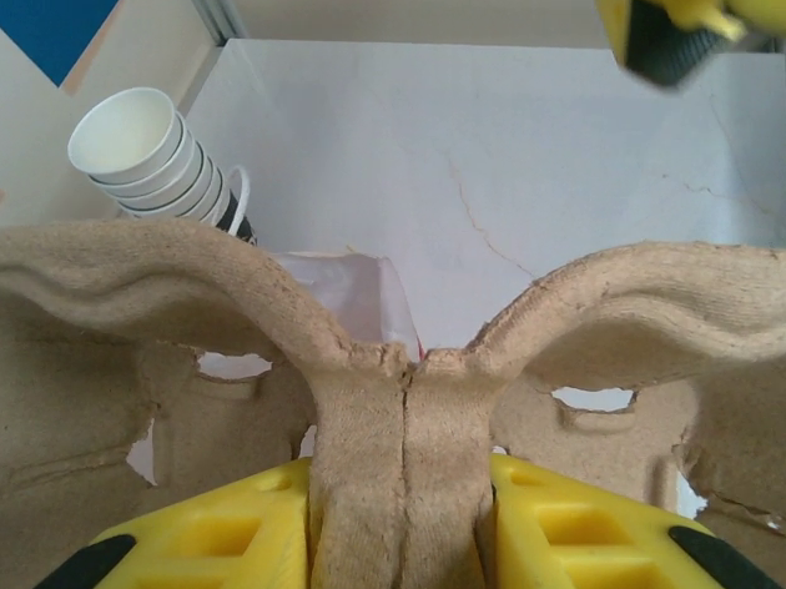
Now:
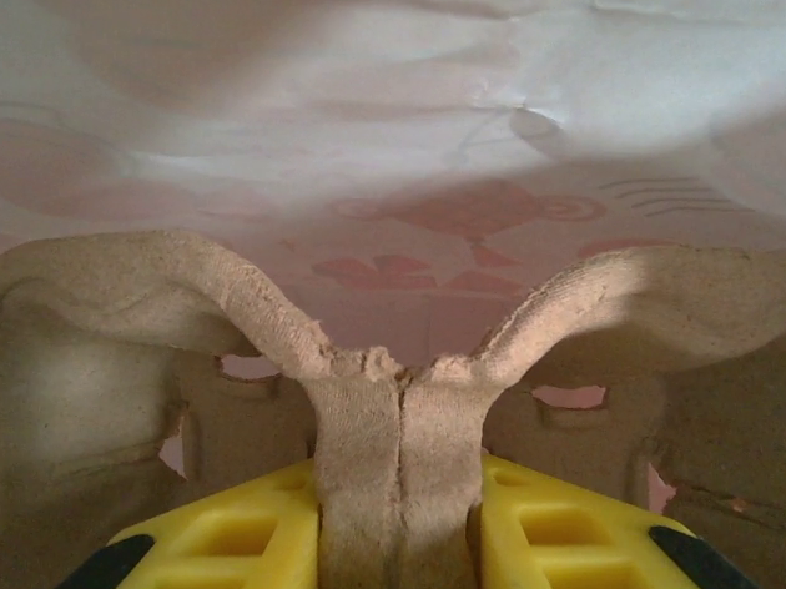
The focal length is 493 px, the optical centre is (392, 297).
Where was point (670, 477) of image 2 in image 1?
moved
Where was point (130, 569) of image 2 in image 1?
on the gripper
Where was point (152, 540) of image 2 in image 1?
on the gripper
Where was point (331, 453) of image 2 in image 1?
moved
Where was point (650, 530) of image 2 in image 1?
on the gripper
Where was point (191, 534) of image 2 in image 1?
on the gripper
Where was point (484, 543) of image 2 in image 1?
on the gripper
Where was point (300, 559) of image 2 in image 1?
on the gripper
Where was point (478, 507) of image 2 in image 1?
on the gripper
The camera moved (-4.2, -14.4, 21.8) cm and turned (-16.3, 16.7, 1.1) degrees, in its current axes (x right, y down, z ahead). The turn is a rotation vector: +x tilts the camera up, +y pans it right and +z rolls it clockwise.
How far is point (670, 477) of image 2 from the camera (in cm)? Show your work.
Match in image 1: it moved, so can't triangulate
Estimated depth ~ 11.3 cm
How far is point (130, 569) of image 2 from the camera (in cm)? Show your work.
Match in image 1: it moves with the camera, so can't triangulate
Estimated depth ~ 5.6 cm
